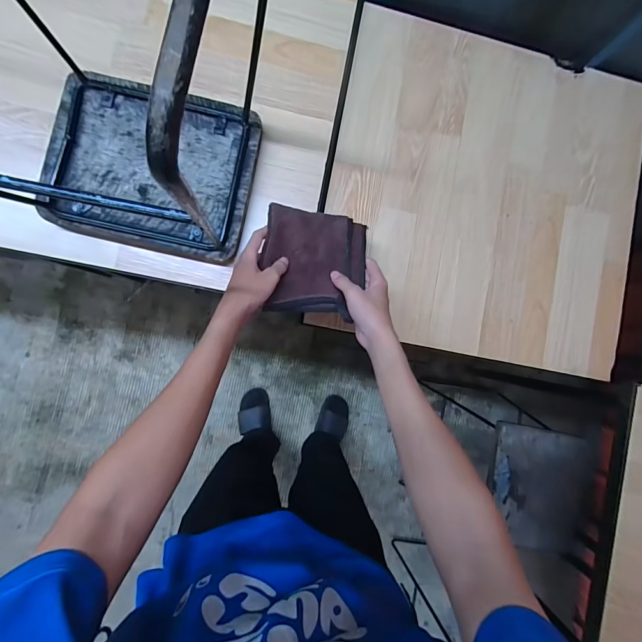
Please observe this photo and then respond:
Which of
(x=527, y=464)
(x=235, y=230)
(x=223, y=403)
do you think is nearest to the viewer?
(x=235, y=230)

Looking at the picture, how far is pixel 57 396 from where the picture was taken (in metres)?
1.293

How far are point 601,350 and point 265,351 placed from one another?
3.307 feet

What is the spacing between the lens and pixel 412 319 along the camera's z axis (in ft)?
2.142

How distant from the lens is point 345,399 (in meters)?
1.385

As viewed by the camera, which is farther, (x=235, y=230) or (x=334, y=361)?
(x=334, y=361)

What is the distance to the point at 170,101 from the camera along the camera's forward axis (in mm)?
109

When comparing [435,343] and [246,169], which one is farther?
[435,343]

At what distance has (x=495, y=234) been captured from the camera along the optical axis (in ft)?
2.190

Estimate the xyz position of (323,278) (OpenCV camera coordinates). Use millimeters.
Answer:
(4, -62, 532)

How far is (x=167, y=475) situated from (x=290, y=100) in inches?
22.74

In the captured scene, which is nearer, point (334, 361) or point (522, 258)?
point (522, 258)

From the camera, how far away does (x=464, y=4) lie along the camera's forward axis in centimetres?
66.4

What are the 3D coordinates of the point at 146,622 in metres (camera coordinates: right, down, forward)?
(-0.142, 0.245, 0.304)

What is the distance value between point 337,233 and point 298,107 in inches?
9.21

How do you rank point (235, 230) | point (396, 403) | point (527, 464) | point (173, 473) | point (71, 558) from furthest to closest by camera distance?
point (527, 464) → point (235, 230) → point (396, 403) → point (173, 473) → point (71, 558)

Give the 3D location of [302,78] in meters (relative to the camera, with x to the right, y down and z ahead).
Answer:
(-0.031, -0.407, 0.608)

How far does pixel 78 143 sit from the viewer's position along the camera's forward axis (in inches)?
21.51

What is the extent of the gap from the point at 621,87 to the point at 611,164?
0.531 ft

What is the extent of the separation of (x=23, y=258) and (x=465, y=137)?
1.425 m

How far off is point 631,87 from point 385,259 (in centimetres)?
61.2

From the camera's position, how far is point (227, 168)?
571 mm

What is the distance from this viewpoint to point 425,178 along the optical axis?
0.656 meters
